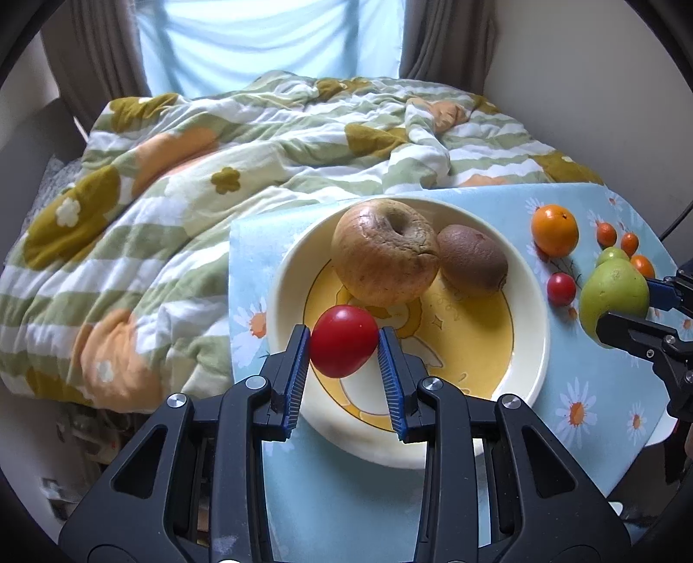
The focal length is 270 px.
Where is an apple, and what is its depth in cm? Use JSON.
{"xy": [384, 251], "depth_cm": 14.3}
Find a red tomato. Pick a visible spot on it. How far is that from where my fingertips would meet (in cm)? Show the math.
Where the fingertips would meet: pixel (344, 334), depth ≈ 13.1 cm
Red tomato: pixel (343, 341), depth ≈ 11.0 cm
Ahead = object depth - fingertip depth = 11.0 - 13.1 = -2.1 cm
Right of the fingertips ≈ 0.0 cm
Down from the fingertips ≈ -0.2 cm
Total distance = √(ahead² + right² + down²) = √((-2.1)² + 0.0² + (-0.2)²) = 2.1 cm
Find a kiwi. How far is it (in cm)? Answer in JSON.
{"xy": [472, 261], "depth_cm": 17.6}
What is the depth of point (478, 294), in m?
0.179
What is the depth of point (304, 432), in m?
0.146
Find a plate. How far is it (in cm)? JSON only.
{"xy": [535, 321], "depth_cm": 15.9}
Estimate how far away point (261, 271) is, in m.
0.215
